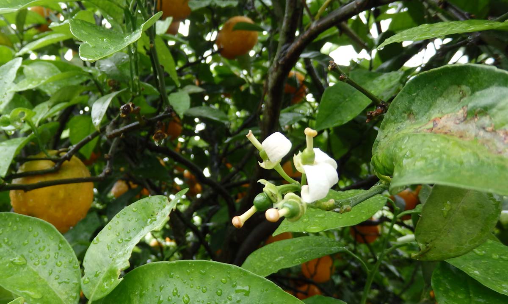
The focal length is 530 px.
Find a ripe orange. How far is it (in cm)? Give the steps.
Location: (56, 196)
Opposite edges: (11, 191), (92, 198)
Size in the image = √((92 - 11)² + (198 - 191)²) = 81 px
Physical size ≈ 7.5 cm
Distance from the camera = focal length · physical size / size in the image = 530 · 7.5 / 81 = 49.1 cm
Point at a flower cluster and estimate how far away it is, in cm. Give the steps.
Location: (285, 193)
Opposite edges: (239, 227), (317, 132)
Size in the image = √((317 - 239)² + (227 - 132)²) = 123 px
Physical size ≈ 5.6 cm
Distance from the camera = focal length · physical size / size in the image = 530 · 5.6 / 123 = 24.1 cm
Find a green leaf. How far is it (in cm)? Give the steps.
Location: (333, 217)
Opposite edges: (273, 232), (385, 200)
Size in the image = √((385 - 273)² + (232 - 200)²) = 116 px
Physical size ≈ 6.9 cm
Distance from the camera = focal length · physical size / size in the image = 530 · 6.9 / 116 = 31.5 cm
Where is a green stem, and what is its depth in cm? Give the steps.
Location: (350, 200)
Opposite edges: (309, 206), (388, 186)
Size in the image = √((388 - 309)² + (206 - 186)²) = 81 px
Physical size ≈ 4.2 cm
Distance from the camera = focal length · physical size / size in the image = 530 · 4.2 / 81 = 27.5 cm
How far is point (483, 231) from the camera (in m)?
0.267
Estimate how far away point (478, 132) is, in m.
0.217
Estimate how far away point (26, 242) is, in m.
0.306
